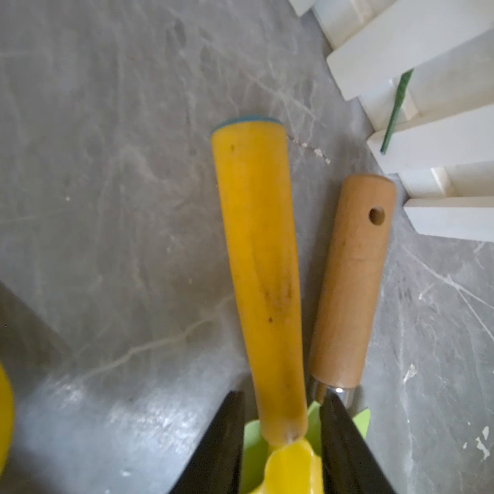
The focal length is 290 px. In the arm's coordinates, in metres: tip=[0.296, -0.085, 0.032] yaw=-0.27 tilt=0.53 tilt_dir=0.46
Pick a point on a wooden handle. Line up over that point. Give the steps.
Wooden handle: at (349, 282)
Spot straight below the gripper: (276, 409)
Gap right in the image ≈ 0.035 m
Gap up in the image ≈ 0.035 m
Image right, in the arm's axes = (cos(yaw), sin(yaw)) = (cos(-0.27), sin(-0.27)) = (0.964, -0.267)
Image up, in the arm's axes = (-sin(yaw), cos(yaw)) = (0.267, 0.964)
Move = gap right × image right + gap up × image up = 0.035 × (0.964, -0.267) + 0.035 × (0.267, 0.964) = (0.043, 0.024) m
New position = tip + move = (0.296, -0.085) + (0.043, 0.024) = (0.339, -0.061) m
Distance to move = √(0.043² + 0.024²) = 0.049 m
Lined up already (within 0.02 m)? 0.049 ≥ 0.02, so no
